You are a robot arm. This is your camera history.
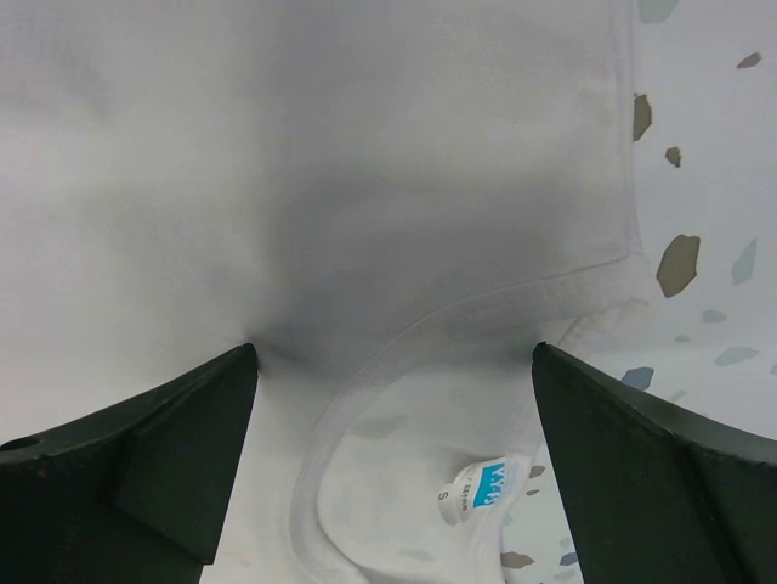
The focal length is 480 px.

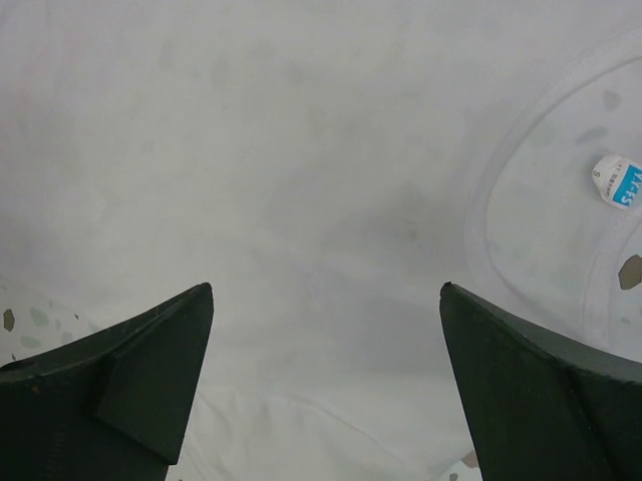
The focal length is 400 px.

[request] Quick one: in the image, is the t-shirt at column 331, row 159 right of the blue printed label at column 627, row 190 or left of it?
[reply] left
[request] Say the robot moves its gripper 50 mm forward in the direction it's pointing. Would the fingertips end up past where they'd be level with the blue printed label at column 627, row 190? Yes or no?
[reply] no
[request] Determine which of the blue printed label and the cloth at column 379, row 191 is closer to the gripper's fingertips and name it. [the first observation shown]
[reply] cloth
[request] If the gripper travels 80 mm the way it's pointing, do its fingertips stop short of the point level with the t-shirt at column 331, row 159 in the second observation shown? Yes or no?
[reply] yes
